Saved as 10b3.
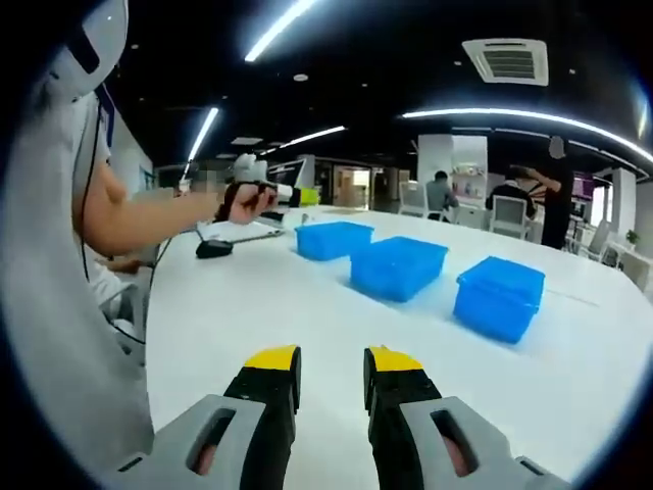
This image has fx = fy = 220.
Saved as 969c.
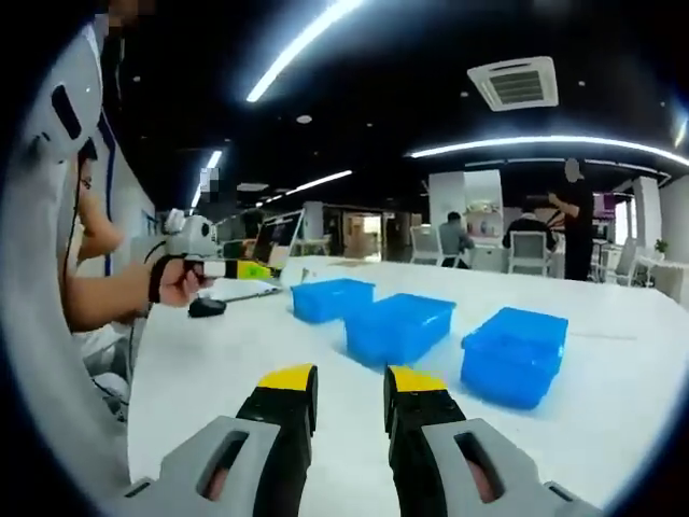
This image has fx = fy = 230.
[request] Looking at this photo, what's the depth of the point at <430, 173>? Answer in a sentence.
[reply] The distance from the camera to the point at <430, 173> is 4.824 metres.
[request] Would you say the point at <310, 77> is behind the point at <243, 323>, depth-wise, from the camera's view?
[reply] yes
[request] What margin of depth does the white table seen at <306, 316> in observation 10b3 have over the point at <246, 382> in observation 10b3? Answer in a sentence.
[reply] Subtracting the depth of the point at <246, 382> in observation 10b3 from that of the white table seen at <306, 316> in observation 10b3 gives 0.191 metres.
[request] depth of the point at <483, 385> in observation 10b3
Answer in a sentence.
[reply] From where the picture was taken, the point at <483, 385> in observation 10b3 is about 0.130 metres away.
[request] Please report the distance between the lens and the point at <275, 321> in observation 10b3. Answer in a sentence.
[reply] The range from the camera to the point at <275, 321> in observation 10b3 is 0.247 metres.
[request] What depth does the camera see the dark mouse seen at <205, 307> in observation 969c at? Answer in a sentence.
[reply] The range from the camera to the dark mouse seen at <205, 307> in observation 969c is 0.434 metres.
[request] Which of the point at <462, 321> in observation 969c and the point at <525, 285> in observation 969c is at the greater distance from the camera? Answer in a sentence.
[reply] When the point at <462, 321> in observation 969c and the point at <525, 285> in observation 969c are compared by camera distance, the farther is the point at <525, 285> in observation 969c.
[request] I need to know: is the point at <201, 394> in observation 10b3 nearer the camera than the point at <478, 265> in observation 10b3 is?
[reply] yes
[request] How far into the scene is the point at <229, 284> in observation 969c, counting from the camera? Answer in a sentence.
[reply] From the look of it, the point at <229, 284> in observation 969c is 0.726 metres from the camera.
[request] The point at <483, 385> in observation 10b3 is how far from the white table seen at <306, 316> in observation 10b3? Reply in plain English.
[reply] Straight-line distance, the white table seen at <306, 316> in observation 10b3 to the point at <483, 385> in observation 10b3: 0.218 metres.
